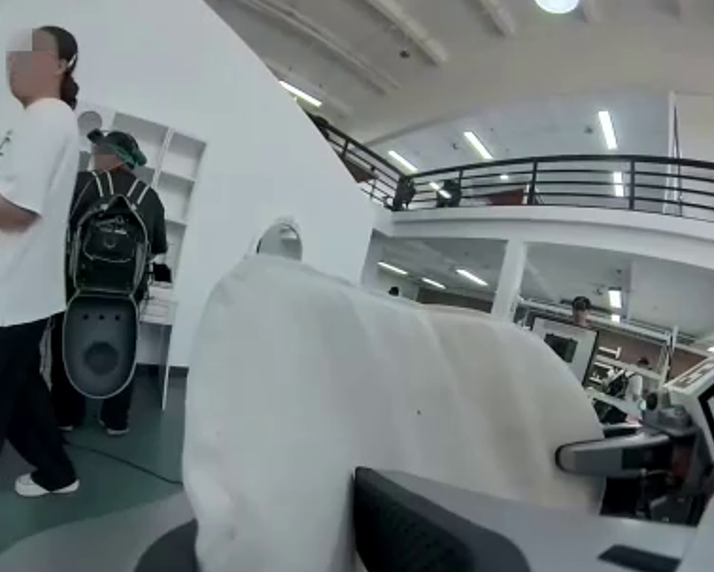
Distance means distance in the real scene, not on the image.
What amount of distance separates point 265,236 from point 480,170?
19.178 ft

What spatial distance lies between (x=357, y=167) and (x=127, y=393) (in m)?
4.426

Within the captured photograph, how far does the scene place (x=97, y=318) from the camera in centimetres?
92.9

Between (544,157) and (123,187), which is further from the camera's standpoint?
(544,157)

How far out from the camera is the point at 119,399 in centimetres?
107.4

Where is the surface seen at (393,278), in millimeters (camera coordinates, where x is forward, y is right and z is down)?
(7209, 924, -196)

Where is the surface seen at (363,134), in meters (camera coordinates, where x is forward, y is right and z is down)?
(6.258, 0.199, -3.435)

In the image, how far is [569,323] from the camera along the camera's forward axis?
149.7cm

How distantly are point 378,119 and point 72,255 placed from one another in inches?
253.19

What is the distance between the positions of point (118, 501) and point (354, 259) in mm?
2712

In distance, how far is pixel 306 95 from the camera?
5.854m

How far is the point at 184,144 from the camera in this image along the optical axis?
69.70 inches

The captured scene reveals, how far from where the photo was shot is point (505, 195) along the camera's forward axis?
12.933 ft

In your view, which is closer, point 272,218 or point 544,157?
point 272,218

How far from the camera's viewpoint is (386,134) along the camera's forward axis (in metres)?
5.799

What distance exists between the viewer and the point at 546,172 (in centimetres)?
356.4

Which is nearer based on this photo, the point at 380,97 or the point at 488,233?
the point at 488,233
